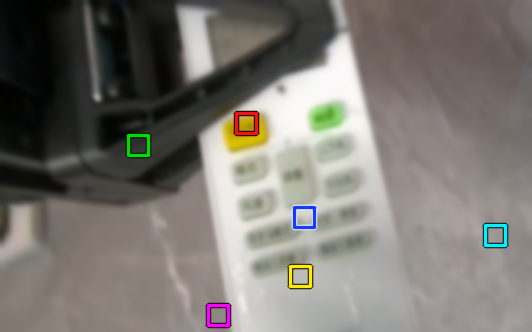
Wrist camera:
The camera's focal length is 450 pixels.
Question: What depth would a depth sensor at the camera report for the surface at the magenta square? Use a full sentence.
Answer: The surface at the magenta square is at a depth of 38.5 centimetres.

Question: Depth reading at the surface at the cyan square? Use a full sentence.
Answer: The distance from the camera to the surface at the cyan square is 29.9 centimetres.

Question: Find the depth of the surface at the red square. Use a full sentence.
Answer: As far as I can tell, the surface at the red square is 14.7 centimetres from the camera.

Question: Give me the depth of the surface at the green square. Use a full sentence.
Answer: From the viewpoint of this photo, the surface at the green square is 13.6 centimetres away.

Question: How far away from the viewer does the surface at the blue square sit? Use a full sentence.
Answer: The distance between the camera and the surface at the blue square comes out to 14.2 centimetres.

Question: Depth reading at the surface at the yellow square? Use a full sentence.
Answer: The distance between the lens and the surface at the yellow square is 14.1 centimetres.

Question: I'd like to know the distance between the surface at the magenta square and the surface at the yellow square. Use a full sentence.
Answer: The estimated distance from the surface at the yellow square to the surface at the magenta square is 26.1 centimetres.

